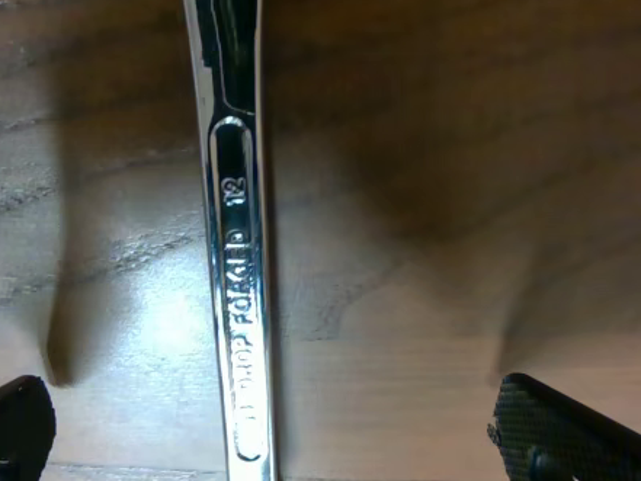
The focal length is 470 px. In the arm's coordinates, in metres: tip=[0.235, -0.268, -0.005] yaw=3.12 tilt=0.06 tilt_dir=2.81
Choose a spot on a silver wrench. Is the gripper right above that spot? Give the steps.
Silver wrench: pixel (218, 29)
Spot straight below the gripper: (263, 413)
Offset right in the picture ~ -0.007 m
Offset up in the picture ~ 0.070 m
Picture right, in the arm's axes = (cos(yaw), sin(yaw)) = (cos(3.12), sin(3.12)) = (-1.000, 0.022)
Picture up, in the arm's axes = (-sin(yaw), cos(yaw)) = (-0.022, -1.000)
Move = offset right * picture right + offset up * picture up = -0.007 * (-1.000, 0.022) + 0.070 * (-0.022, -1.000) = (0.005, -0.070) m
Goal = tip + move = (0.235, -0.268) + (0.005, -0.070) = (0.240, -0.338) m
Distance to move = sqrt(0.005**2 + (-0.070)**2) = 0.070 m
Lined up (within 0.02 m)? 0.070 >= 0.02, so no
